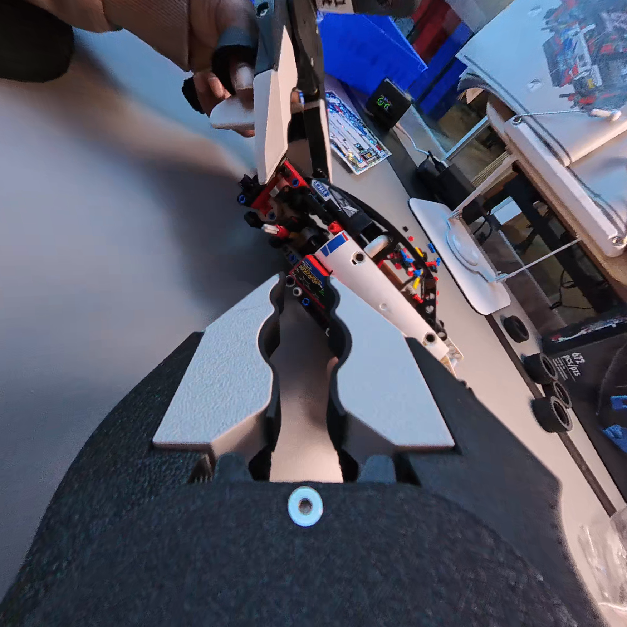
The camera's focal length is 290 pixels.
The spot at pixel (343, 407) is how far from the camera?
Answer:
0.072 m
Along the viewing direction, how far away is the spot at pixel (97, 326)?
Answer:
0.156 m
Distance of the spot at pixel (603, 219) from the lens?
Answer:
0.334 m
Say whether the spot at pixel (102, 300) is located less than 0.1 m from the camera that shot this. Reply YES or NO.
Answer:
NO
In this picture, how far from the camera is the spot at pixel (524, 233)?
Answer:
3.595 m
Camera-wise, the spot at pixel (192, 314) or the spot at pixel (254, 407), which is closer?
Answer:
the spot at pixel (254, 407)
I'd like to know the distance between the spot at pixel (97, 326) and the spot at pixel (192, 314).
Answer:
0.052 m
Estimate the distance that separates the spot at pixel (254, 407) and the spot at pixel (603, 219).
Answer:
0.451 m
